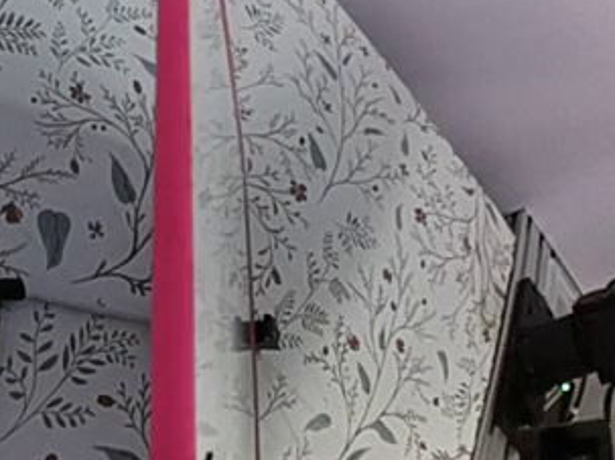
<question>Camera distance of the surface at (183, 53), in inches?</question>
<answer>Maybe 4.8 inches.</answer>
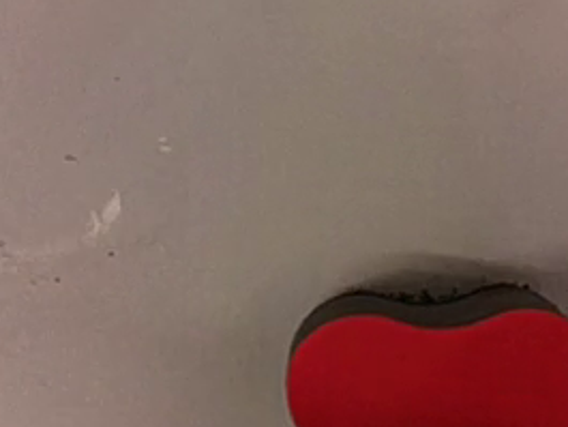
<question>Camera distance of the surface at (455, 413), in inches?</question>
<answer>Maybe 3.2 inches.</answer>
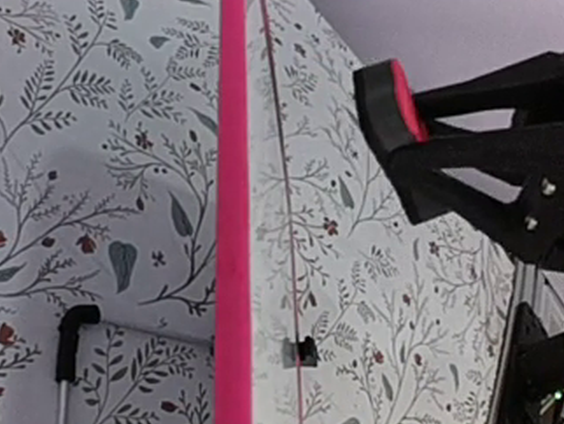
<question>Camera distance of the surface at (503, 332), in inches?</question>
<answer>Maybe 25.3 inches.</answer>
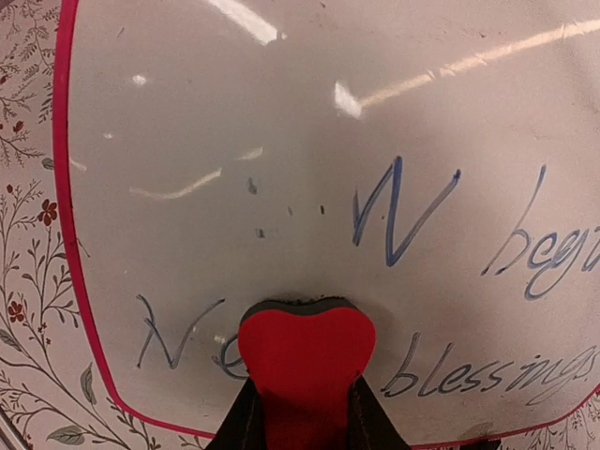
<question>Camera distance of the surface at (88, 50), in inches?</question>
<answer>Maybe 2.6 inches.</answer>
